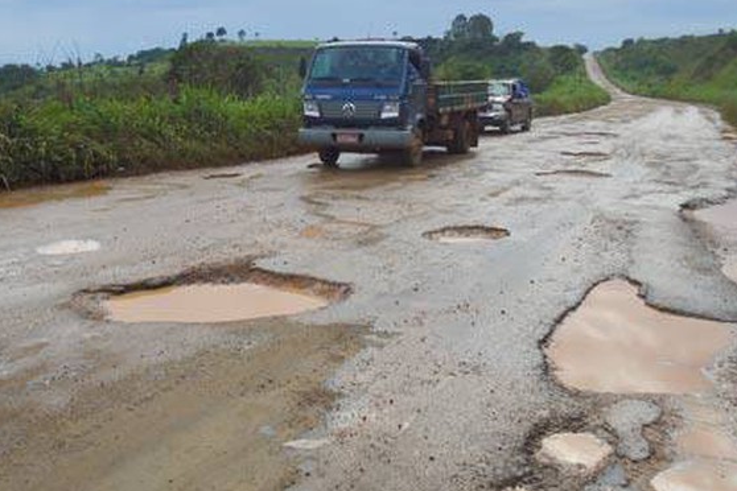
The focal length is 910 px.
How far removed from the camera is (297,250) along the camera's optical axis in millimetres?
8384

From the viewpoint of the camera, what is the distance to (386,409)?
4.54m

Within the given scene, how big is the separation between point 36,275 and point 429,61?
10187mm

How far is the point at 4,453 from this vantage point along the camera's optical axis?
3.98m

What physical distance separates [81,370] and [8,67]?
46.6ft

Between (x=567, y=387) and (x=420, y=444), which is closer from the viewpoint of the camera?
(x=420, y=444)

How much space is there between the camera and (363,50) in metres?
15.4

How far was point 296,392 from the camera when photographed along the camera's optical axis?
4.77m

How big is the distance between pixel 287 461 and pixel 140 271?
3.92m

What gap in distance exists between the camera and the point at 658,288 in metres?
7.25

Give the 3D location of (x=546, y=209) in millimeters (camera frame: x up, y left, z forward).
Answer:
(447, -2188, 11261)

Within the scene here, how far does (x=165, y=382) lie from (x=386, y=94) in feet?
35.0

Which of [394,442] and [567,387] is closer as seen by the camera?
[394,442]

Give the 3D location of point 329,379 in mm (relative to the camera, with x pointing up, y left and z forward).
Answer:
(-729, 212, 4975)

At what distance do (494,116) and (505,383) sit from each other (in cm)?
2296

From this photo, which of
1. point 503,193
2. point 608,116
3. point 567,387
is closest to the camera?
point 567,387

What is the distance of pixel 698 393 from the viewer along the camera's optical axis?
16.3 feet

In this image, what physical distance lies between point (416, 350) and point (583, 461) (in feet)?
5.40

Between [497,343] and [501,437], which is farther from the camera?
[497,343]

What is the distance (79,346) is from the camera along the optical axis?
551 cm

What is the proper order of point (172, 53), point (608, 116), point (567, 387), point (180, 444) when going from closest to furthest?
point (180, 444)
point (567, 387)
point (172, 53)
point (608, 116)

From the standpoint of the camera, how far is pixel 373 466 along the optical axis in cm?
389

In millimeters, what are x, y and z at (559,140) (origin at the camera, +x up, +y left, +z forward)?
(2668, -4849, 23220)
